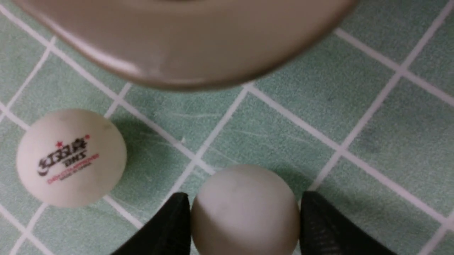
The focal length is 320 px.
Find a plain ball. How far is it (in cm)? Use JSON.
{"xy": [245, 211], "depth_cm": 10.1}
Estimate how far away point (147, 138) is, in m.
0.148
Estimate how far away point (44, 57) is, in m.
0.162
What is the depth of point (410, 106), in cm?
12.8
